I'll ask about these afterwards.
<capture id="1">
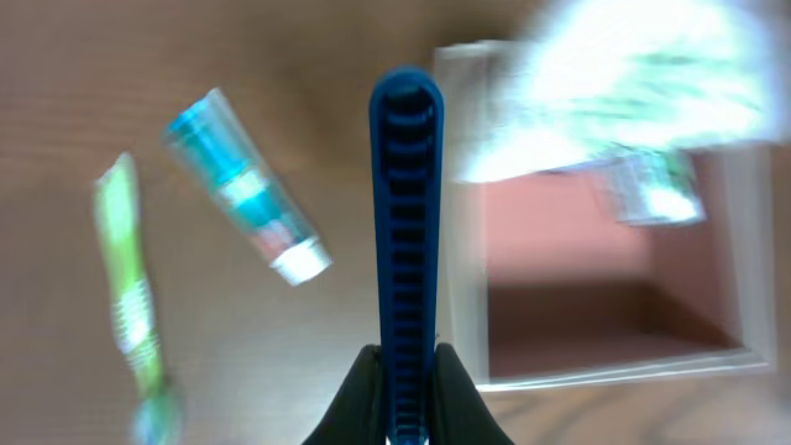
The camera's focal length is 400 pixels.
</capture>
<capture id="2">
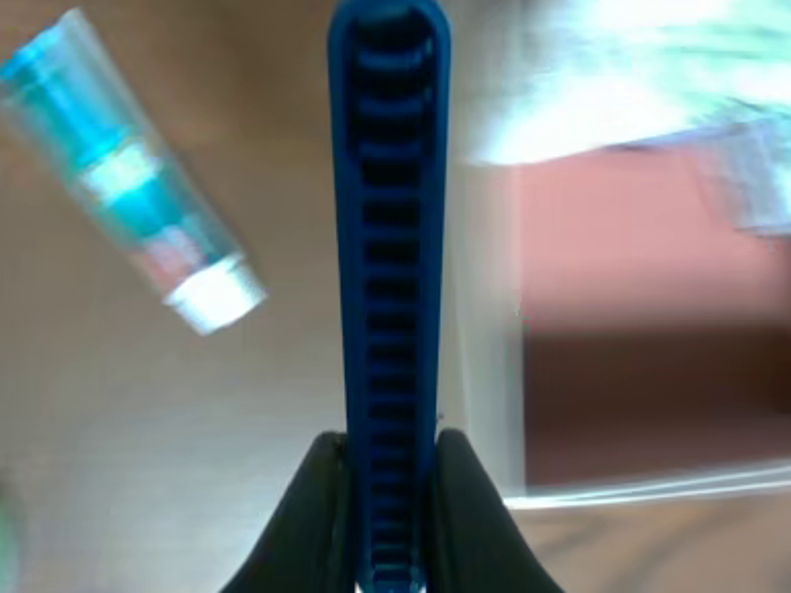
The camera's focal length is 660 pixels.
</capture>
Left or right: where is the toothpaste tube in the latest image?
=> left
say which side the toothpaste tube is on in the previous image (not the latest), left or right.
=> left
